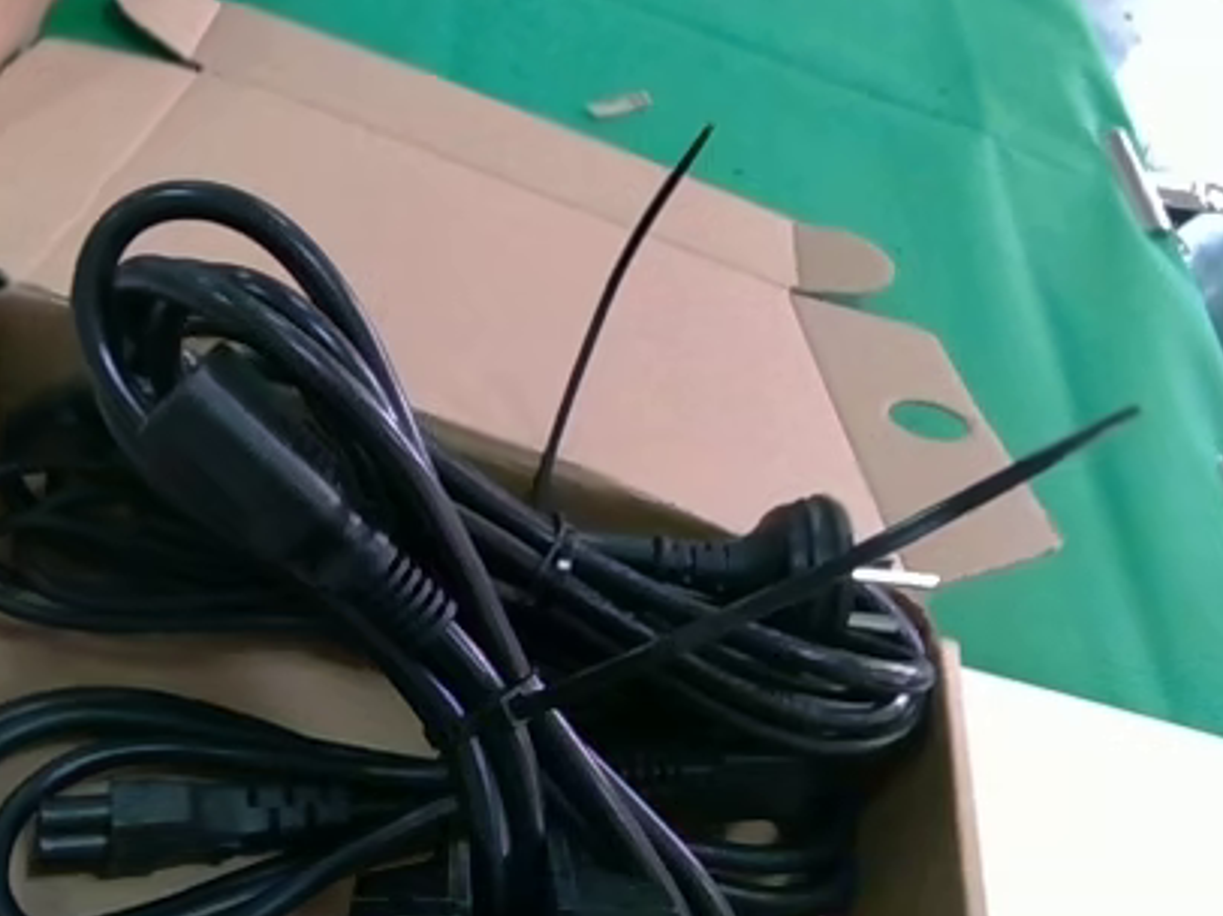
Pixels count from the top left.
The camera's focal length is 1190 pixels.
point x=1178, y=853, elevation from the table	0 cm
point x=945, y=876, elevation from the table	5 cm
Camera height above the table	26 cm
